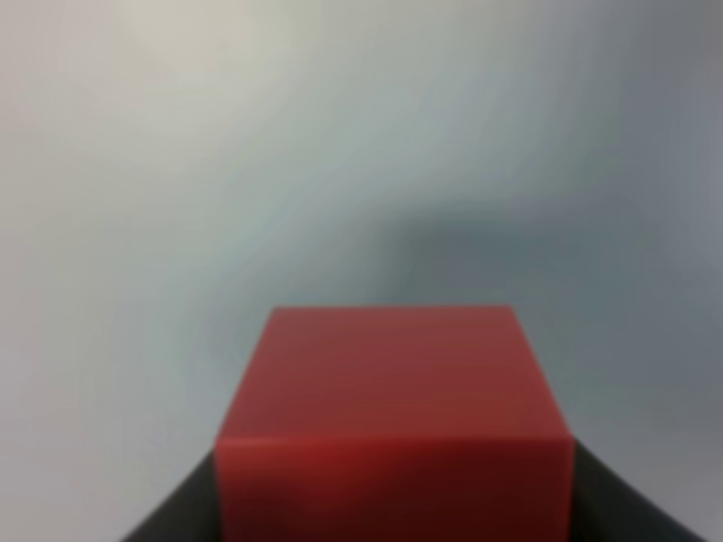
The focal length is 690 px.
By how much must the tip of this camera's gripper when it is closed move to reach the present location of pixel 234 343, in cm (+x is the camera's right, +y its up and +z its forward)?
(-3.6, 1.1, 6.1)

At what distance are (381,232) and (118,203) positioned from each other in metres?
0.064

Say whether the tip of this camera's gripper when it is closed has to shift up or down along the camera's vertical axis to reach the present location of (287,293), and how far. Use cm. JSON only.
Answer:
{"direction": "up", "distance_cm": 2.4}

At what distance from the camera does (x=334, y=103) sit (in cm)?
16.0

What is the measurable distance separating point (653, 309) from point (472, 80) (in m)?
0.076

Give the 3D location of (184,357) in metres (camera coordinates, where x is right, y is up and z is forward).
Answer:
(-0.047, -0.022, 0.182)

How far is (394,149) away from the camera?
6.45 inches

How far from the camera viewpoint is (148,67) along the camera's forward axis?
6.15 inches

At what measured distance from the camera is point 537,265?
0.575 feet

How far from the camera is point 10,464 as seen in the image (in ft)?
0.628

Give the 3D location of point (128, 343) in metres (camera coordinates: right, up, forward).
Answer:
(-0.061, -0.019, 0.180)

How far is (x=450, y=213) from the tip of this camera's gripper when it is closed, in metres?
0.069

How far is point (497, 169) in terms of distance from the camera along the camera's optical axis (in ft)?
0.545

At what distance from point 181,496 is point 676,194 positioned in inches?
5.21

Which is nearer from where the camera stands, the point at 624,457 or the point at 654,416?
the point at 624,457

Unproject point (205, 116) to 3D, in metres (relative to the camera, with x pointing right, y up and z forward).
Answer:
(-0.037, 0.036, 0.160)

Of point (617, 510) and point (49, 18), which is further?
point (49, 18)

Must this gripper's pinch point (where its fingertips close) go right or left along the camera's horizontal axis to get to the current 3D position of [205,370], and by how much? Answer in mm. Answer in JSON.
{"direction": "left", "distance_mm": 45}

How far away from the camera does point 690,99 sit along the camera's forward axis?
0.161 m

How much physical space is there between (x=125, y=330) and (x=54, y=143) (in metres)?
0.049

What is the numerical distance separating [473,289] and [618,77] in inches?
2.38

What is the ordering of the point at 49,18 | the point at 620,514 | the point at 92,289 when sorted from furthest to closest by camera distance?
the point at 92,289, the point at 49,18, the point at 620,514

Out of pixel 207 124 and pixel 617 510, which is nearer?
pixel 617 510

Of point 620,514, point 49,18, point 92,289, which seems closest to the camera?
point 620,514

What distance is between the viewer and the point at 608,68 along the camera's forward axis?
0.158 m

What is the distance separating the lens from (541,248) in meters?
0.174

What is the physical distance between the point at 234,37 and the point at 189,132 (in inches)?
0.95
